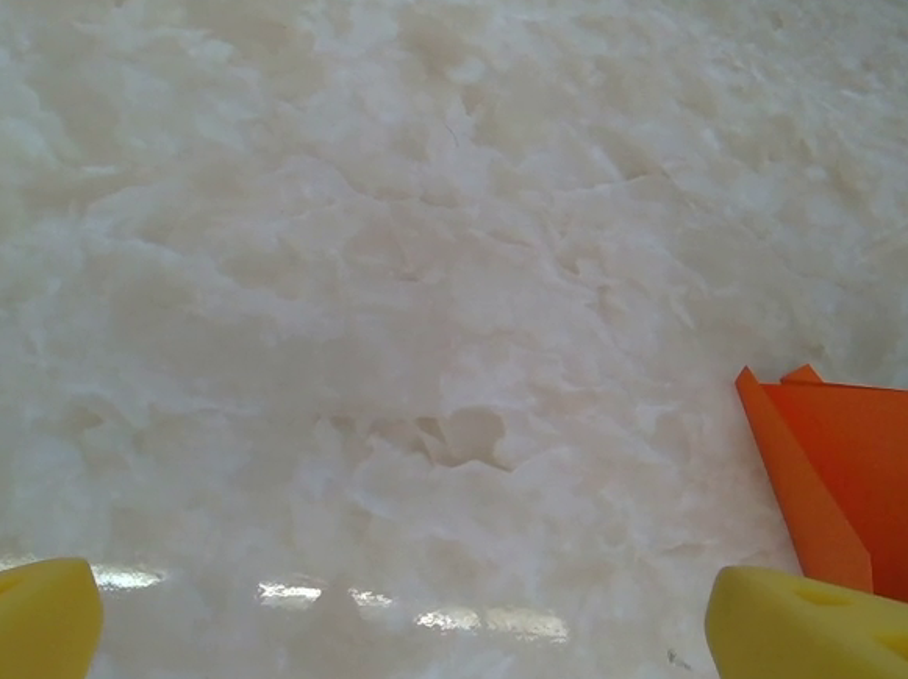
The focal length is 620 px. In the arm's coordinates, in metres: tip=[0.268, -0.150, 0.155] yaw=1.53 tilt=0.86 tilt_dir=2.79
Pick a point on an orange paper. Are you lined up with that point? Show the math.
Orange paper: pixel (832, 440)
Spot straight below the gripper: (270, 593)
Offset right in the image ≈ 0.246 m
Offset up in the image ≈ 0.067 m
Image right, in the arm's axes = (cos(yaw), sin(yaw)) = (cos(1.53), sin(1.53)) = (0.041, 0.999)
Image up, in the arm's axes = (-sin(yaw), cos(yaw)) = (-0.999, 0.041)
Move = offset right · image right + offset up · image up = 0.246 · (0.041, 0.999) + 0.067 · (-0.999, 0.041) = (-0.057, 0.249) m
Target = tip + move = (0.268, -0.150) + (-0.057, 0.249) = (0.211, 0.099) m
Length of the move = √((-0.057)² + 0.249²) = 0.255 m
Lined up (within 0.02 m)? 0.255 ≥ 0.02, so no
